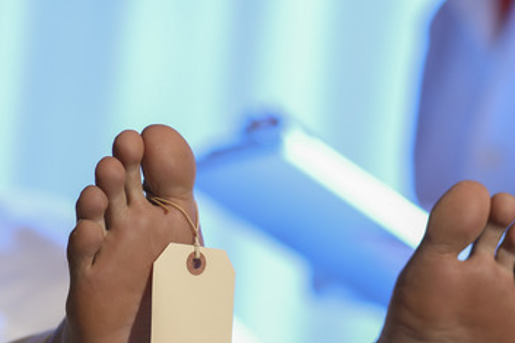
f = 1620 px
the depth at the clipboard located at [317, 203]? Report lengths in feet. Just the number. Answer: 4.9
